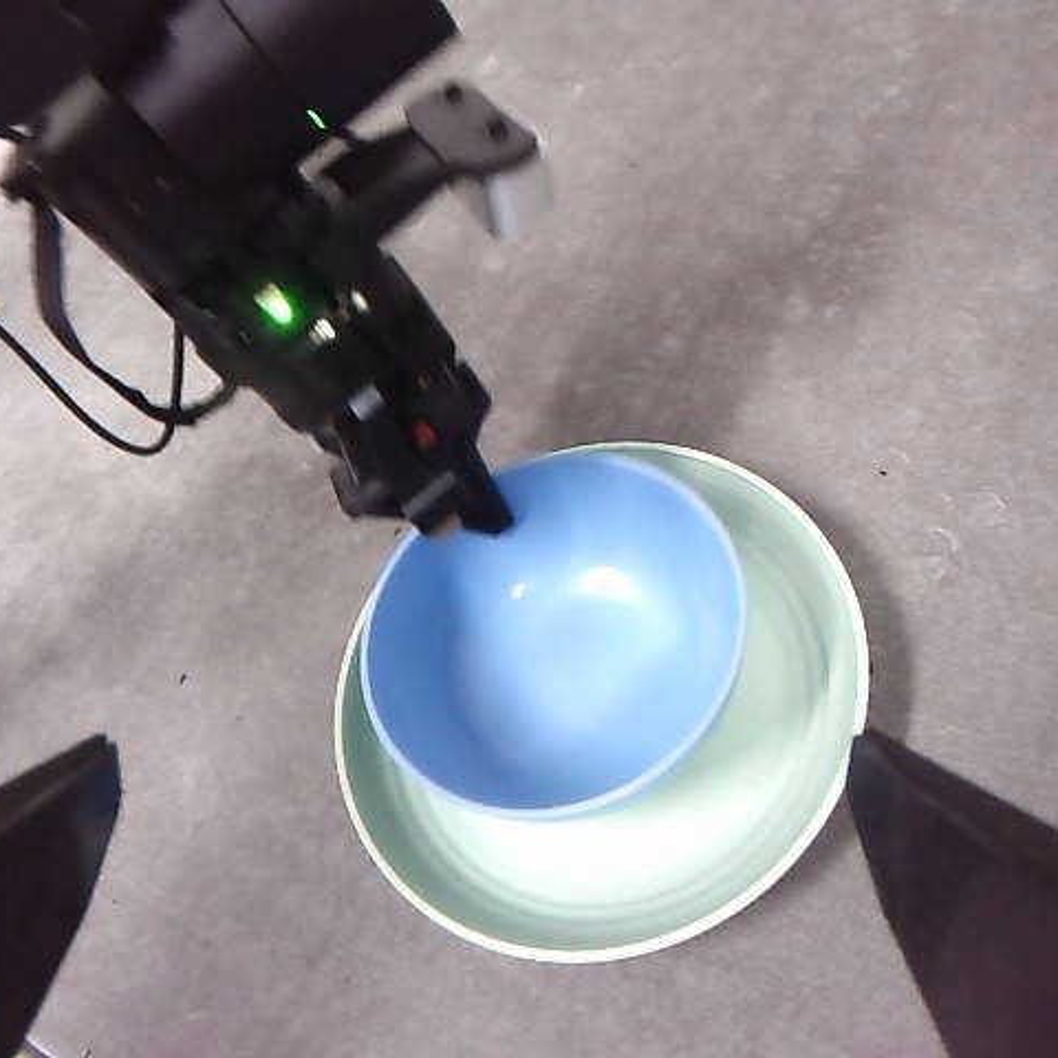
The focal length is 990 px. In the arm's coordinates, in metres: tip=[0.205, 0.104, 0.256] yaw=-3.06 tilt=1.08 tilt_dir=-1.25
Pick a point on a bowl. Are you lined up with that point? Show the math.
Bowl: pixel (552, 640)
Where the gripper would land if it went straight down: below the picture
Offset right in the picture ≈ -0.063 m
Offset up in the picture ≈ 0.149 m
Picture right, in the arm's axes = (cos(yaw), sin(yaw)) = (cos(-3.06), sin(-3.06)) = (-0.997, -0.082)
Picture up, in the arm's axes = (-sin(yaw), cos(yaw)) = (0.082, -0.997)
Move = offset right × picture right + offset up × picture up = -0.063 × (-0.997, -0.082) + 0.149 × (0.082, -0.997) = (0.075, -0.143) m
Goal = tip + move = (0.205, 0.104) + (0.075, -0.143) = (0.280, -0.039) m
Length of the move = √(0.075² + (-0.143)²) = 0.161 m
Lined up (within 0.02 m)? 0.161 ≥ 0.02, so no
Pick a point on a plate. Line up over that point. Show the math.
Plate: pixel (752, 805)
Where the gripper would land if it went straight down: below the picture
Offset right in the picture ≈ -0.001 m
Offset up in the picture ≈ 0.079 m
Picture right, in the arm's axes = (cos(yaw), sin(yaw)) = (cos(-3.06), sin(-3.06)) = (-0.997, -0.082)
Picture up, in the arm's axes = (-sin(yaw), cos(yaw)) = (0.082, -0.997)
Move = offset right × picture right + offset up × picture up = -0.001 × (-0.997, -0.082) + 0.079 × (0.082, -0.997) = (0.007, -0.079) m
Goal = tip + move = (0.205, 0.104) + (0.007, -0.079) = (0.212, 0.025) m
Length of the move = √(0.007² + (-0.079)²) = 0.079 m
Already lined up (within 0.02 m)? 0.079 ≥ 0.02, so no
